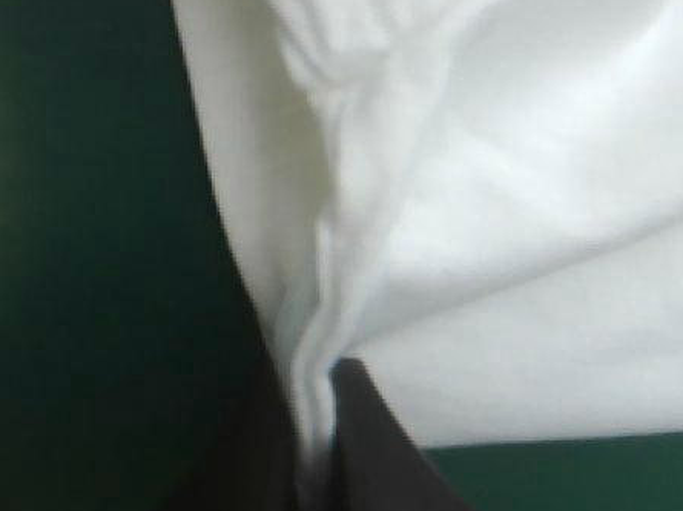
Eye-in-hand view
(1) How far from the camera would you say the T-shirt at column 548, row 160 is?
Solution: 12.0 cm
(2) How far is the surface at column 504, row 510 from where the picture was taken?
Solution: 13.6 cm
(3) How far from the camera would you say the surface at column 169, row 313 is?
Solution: 11.7 cm
